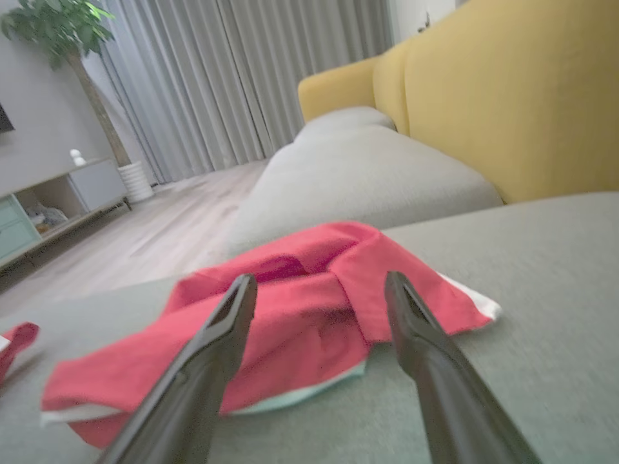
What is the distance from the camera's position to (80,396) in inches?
6.40

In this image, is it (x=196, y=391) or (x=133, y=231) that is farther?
(x=133, y=231)

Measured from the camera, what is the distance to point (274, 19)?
3.186 meters

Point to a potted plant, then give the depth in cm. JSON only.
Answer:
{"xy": [58, 32], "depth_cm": 258.0}

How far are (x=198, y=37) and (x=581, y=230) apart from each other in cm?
380.8

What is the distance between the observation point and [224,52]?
3327 millimetres

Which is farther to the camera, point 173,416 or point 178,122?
point 178,122

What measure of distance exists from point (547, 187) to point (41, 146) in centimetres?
327.9

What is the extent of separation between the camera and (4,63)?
2.377 m

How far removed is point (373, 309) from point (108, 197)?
299.2 cm

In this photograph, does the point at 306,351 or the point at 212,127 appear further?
the point at 212,127

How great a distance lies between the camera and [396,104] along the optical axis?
161.0 centimetres

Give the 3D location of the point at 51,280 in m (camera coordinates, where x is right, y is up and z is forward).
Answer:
(-1.436, -0.267, 1.753)

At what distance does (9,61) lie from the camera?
7.925ft

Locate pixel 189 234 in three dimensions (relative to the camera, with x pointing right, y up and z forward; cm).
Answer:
(-69.1, -1.5, 185.9)

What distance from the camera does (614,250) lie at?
10.32 inches

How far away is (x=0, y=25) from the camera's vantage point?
2.375 m

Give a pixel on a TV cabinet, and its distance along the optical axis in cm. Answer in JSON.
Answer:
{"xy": [0, 219], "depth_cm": 182.5}

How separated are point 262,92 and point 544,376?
366.9 cm
